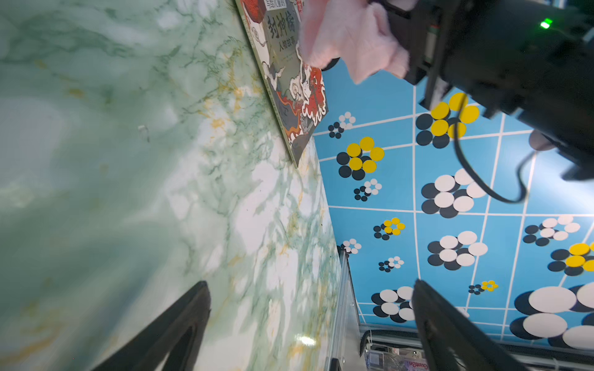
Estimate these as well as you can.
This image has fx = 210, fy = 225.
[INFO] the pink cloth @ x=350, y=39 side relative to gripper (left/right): right
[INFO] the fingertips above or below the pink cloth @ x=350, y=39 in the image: below
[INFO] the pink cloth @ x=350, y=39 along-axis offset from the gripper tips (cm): 14
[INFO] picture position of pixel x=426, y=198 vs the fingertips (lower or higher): higher
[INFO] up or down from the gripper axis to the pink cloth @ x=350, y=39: up
